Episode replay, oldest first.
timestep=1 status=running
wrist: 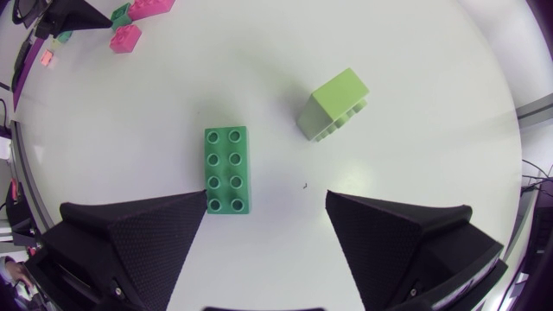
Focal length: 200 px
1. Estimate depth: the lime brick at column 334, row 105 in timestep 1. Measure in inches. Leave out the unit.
3.8
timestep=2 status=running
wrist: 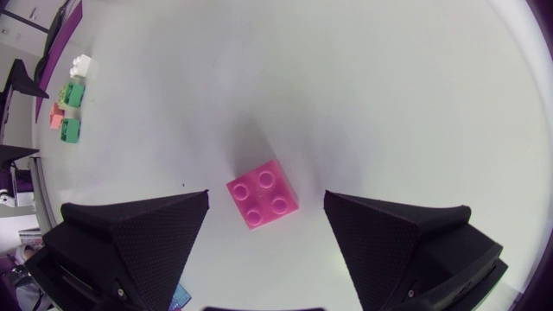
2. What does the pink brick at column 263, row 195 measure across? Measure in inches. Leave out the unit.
1.3
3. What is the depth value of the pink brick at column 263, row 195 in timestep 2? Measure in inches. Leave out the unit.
4.2
